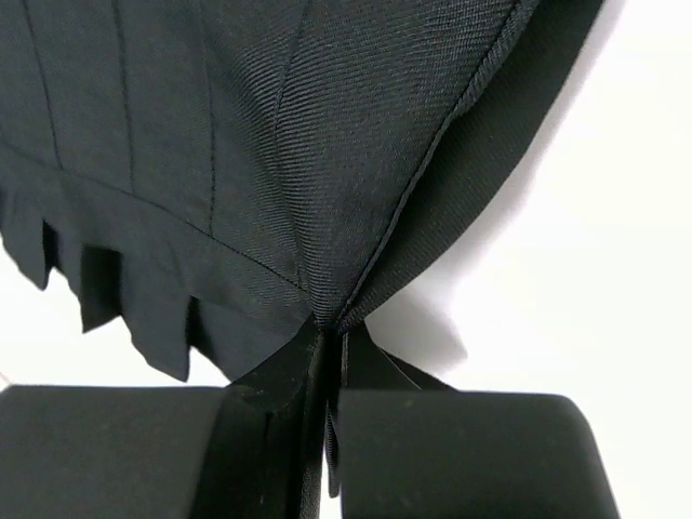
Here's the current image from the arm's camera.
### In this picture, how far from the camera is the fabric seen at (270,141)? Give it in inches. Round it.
About 5 inches from the camera.

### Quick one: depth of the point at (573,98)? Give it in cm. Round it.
Its depth is about 11 centimetres.

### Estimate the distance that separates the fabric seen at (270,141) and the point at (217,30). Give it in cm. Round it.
approx 3 centimetres

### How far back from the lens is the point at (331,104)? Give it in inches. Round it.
About 4 inches from the camera.

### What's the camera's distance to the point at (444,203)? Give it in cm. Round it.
11 centimetres or so.

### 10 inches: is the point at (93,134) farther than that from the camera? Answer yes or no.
No

